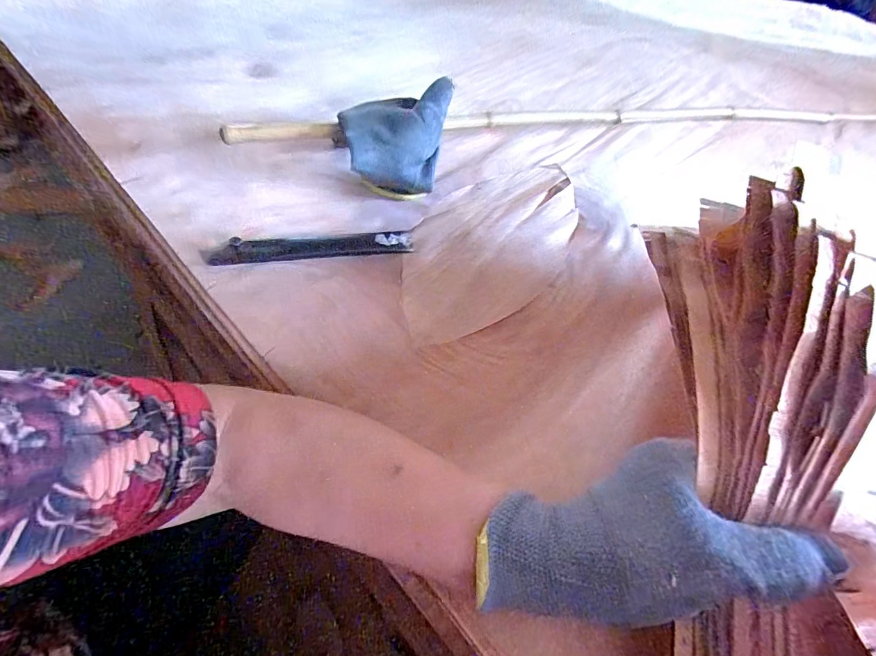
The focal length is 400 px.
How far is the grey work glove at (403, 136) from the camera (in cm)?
37.2
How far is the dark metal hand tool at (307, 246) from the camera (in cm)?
33.4
